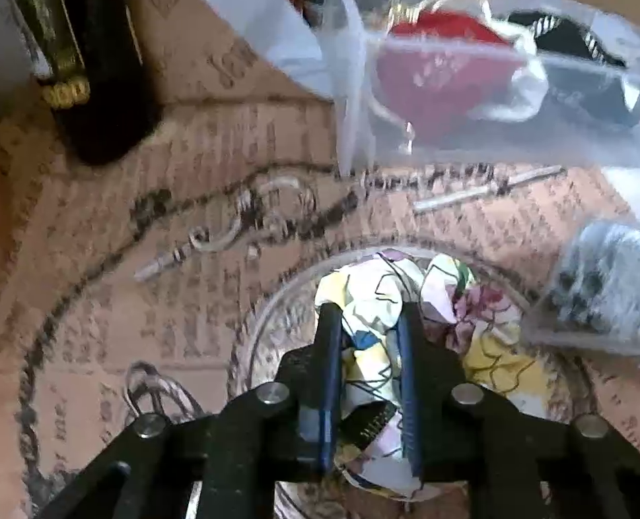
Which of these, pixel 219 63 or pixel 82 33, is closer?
pixel 82 33

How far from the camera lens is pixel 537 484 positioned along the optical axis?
0.171 ft

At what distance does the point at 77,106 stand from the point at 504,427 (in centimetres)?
25.5

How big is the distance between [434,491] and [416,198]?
0.142 metres

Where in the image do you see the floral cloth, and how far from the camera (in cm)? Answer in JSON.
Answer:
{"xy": [372, 289], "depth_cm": 11.7}

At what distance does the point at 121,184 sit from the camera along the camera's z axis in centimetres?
21.1

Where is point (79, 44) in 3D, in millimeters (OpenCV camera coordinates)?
(-141, -114, 175)

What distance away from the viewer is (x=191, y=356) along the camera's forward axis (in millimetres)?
141

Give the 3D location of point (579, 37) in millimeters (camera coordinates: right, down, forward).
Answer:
(143, -122, 167)

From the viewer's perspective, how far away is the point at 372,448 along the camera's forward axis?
10.0 centimetres

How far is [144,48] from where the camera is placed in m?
0.226

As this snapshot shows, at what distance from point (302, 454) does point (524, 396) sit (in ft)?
0.231

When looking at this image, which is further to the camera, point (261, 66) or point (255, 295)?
point (261, 66)

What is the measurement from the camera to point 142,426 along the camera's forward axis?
73 mm

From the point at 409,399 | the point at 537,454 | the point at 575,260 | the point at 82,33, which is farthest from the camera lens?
the point at 82,33

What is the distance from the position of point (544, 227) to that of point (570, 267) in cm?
5.0

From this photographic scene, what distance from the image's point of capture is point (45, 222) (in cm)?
19.7

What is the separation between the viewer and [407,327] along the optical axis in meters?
0.103
